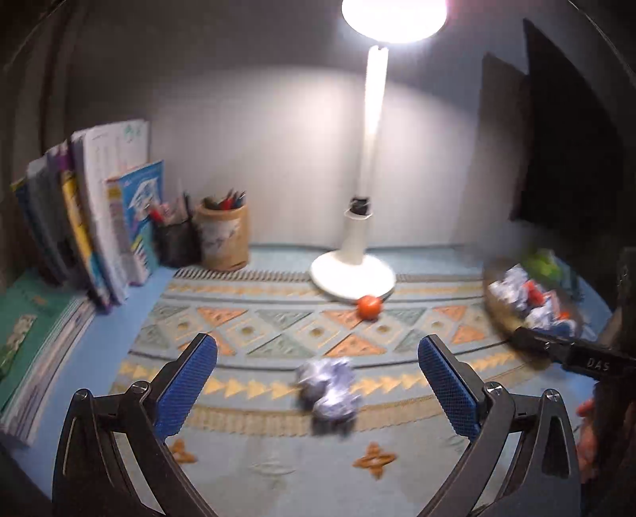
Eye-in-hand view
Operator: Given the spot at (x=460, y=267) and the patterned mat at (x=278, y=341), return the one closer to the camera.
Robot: patterned mat at (x=278, y=341)
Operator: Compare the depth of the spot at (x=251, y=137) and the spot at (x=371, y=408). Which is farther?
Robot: spot at (x=251, y=137)
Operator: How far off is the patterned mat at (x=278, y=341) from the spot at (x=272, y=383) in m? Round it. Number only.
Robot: 0.07
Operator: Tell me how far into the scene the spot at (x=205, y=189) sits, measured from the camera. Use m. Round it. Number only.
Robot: 0.45
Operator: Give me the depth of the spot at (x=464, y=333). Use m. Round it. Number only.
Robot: 0.34
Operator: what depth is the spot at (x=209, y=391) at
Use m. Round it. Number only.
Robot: 0.24
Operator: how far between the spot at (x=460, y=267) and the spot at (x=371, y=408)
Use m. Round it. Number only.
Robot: 0.44
